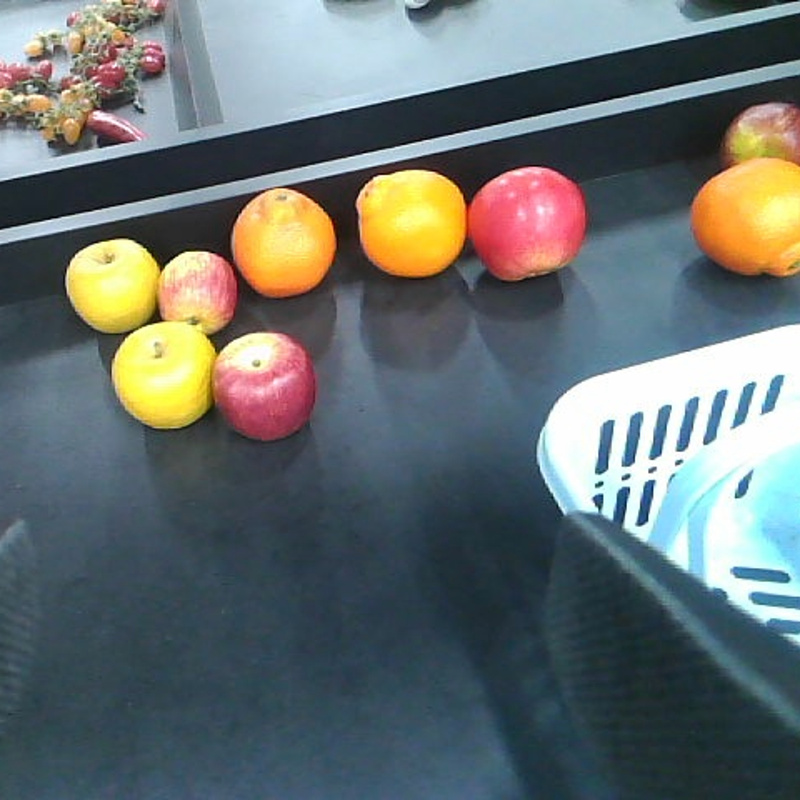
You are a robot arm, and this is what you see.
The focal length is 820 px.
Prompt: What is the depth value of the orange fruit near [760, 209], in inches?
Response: Roughly 24.5 inches from the viewpoint.

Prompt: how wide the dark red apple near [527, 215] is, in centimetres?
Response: Around 9.0 centimetres across.

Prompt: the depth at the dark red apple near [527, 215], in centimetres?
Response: I'd estimate 65.2 centimetres.

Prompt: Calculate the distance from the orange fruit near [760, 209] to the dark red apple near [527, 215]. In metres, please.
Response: 0.168 metres

